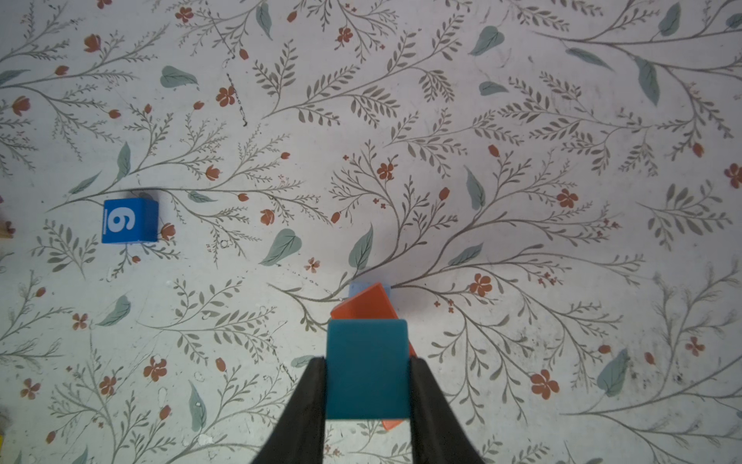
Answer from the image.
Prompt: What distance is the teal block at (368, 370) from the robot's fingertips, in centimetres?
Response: Approximately 0.9 cm

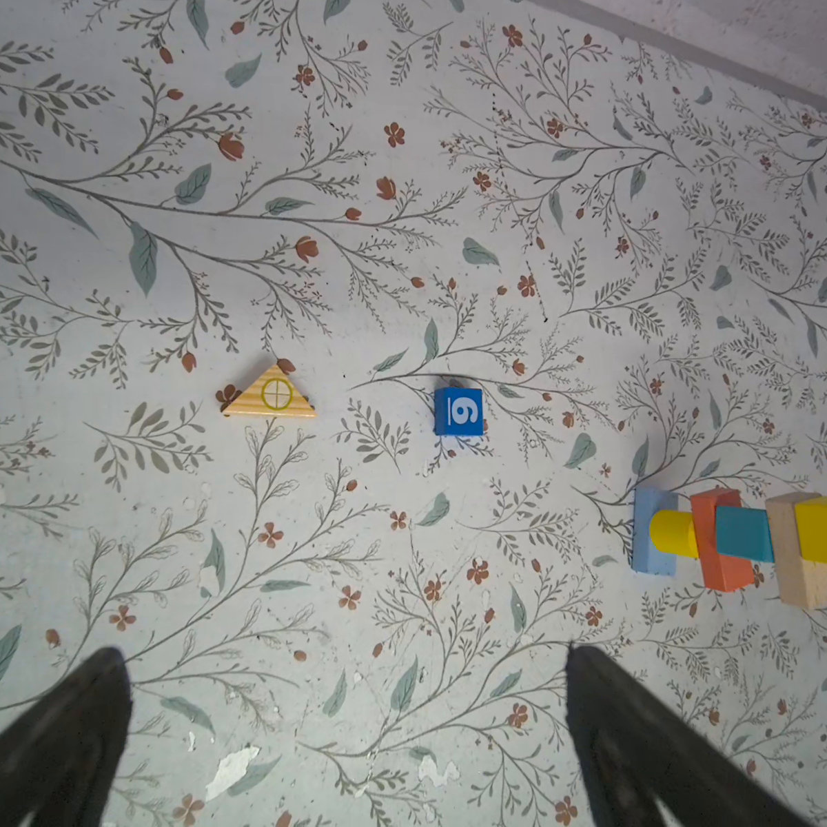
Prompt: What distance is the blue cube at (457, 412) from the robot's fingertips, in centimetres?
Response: Approximately 23.3 cm

